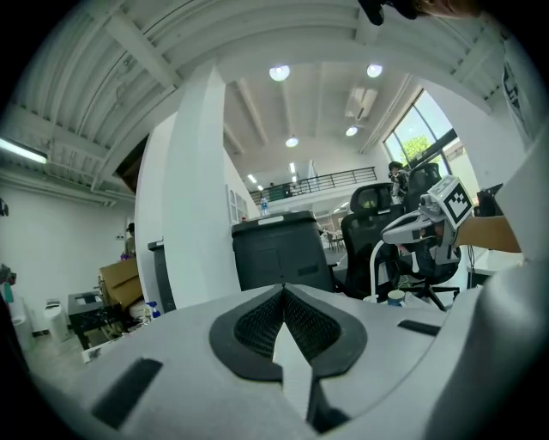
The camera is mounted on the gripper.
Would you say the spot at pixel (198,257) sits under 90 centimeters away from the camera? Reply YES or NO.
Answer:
YES
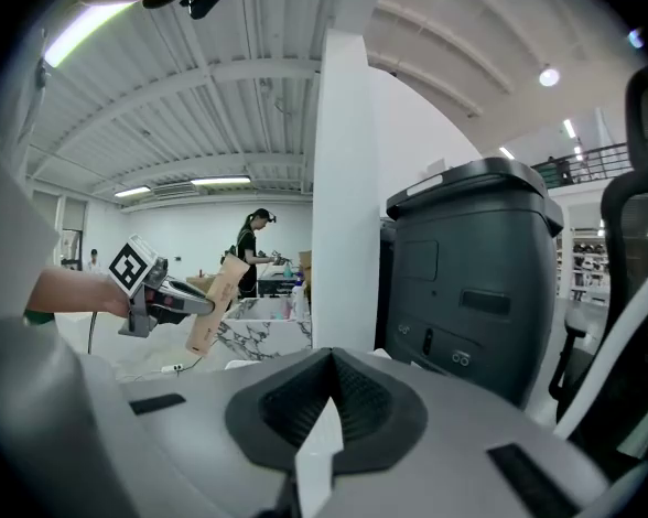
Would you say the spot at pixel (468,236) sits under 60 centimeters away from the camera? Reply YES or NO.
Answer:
YES
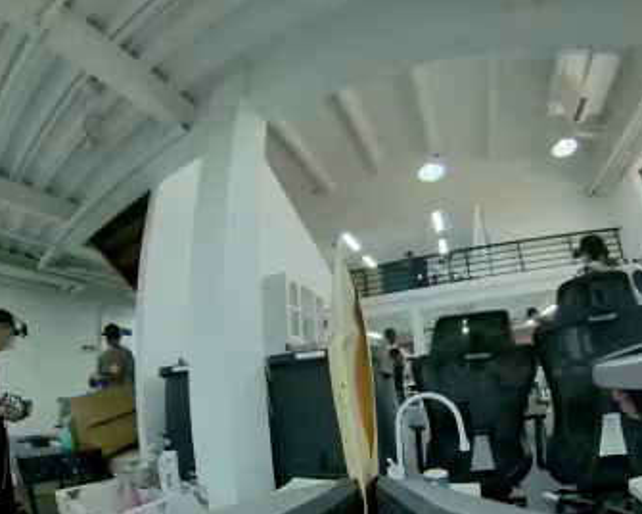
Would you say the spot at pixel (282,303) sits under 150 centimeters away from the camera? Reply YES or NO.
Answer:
NO
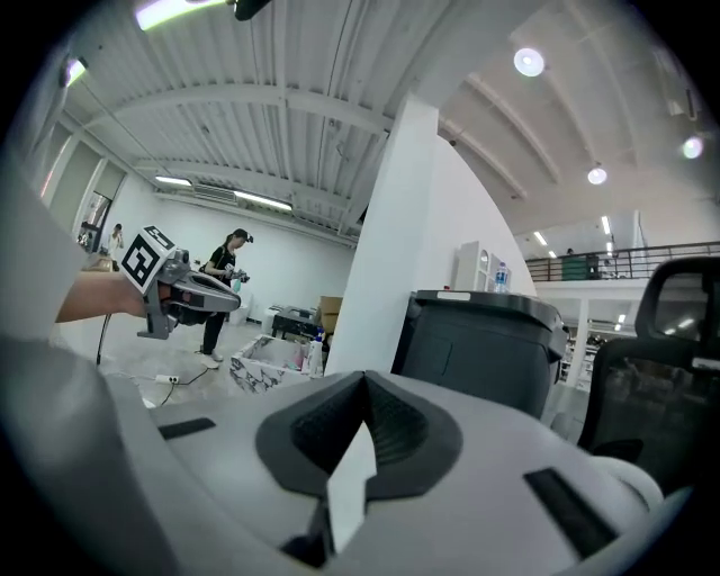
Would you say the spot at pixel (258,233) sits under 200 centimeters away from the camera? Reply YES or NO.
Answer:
NO
